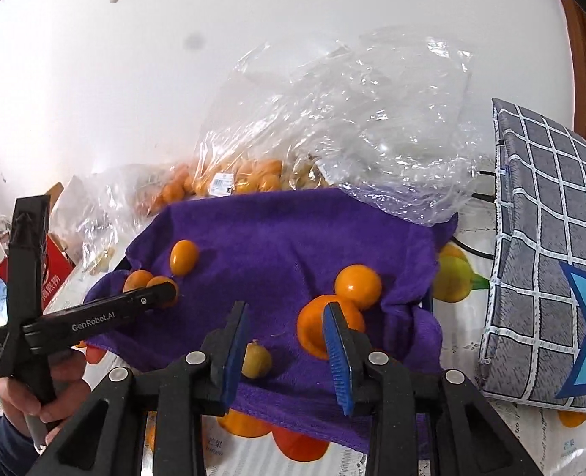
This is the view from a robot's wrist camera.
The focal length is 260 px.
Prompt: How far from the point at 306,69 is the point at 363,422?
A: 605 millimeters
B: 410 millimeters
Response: B: 410 millimeters

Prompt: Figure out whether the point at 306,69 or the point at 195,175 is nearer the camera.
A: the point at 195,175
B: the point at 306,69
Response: B: the point at 306,69

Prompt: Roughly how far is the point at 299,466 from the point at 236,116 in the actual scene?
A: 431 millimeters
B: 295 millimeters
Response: A: 431 millimeters

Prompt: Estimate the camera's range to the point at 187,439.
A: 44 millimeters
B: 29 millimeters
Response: A: 44 millimeters

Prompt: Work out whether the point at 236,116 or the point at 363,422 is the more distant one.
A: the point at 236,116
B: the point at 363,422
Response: A: the point at 236,116

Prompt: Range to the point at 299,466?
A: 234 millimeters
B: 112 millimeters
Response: B: 112 millimeters

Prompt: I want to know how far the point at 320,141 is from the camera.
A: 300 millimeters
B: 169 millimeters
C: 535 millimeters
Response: A: 300 millimeters

